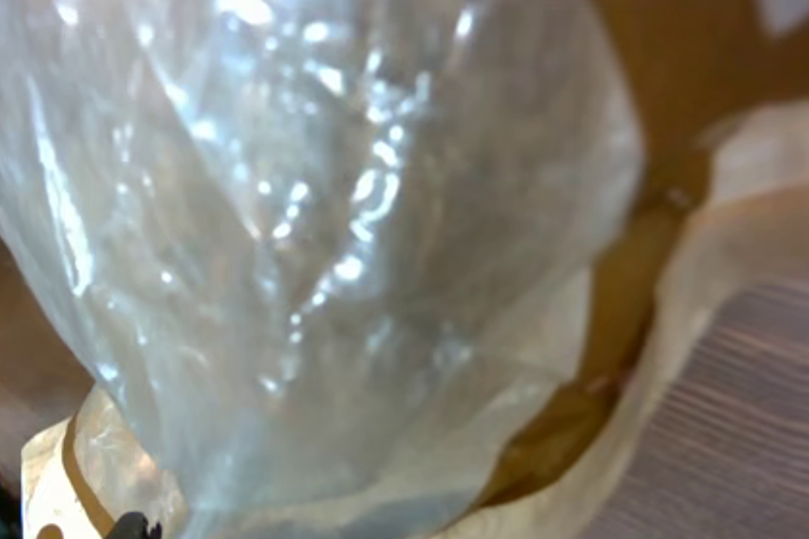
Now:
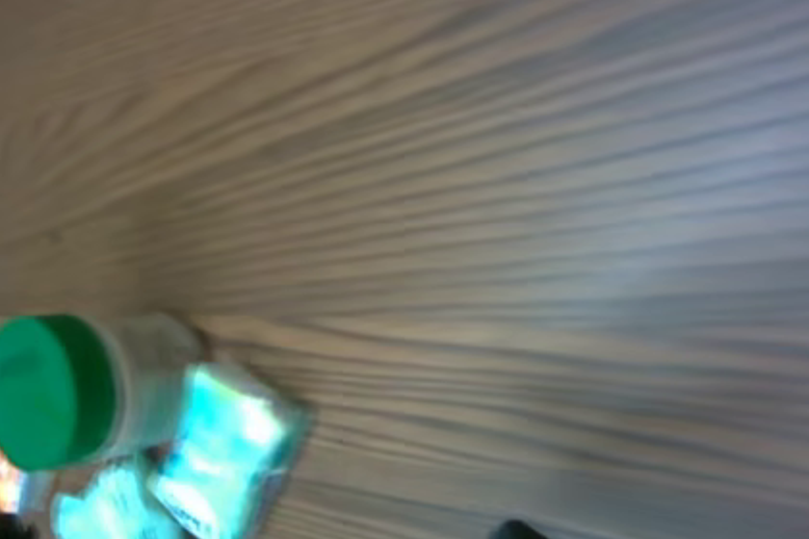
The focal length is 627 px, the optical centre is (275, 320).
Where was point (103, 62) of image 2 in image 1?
out of view
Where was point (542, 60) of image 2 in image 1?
out of view
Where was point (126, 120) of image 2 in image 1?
out of view
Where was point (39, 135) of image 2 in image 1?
out of view
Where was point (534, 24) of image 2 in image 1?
out of view
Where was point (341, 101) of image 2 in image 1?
out of view
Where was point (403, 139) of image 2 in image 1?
out of view
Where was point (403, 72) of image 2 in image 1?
out of view
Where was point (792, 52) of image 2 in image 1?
out of view
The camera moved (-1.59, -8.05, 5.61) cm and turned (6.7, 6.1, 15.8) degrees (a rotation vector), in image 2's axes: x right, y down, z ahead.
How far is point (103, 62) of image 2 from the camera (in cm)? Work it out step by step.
In image 1: out of view, so can't triangulate
Estimated depth ≈ 34.9 cm
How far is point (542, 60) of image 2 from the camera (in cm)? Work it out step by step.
In image 1: out of view, so can't triangulate
Estimated depth ≈ 22.0 cm
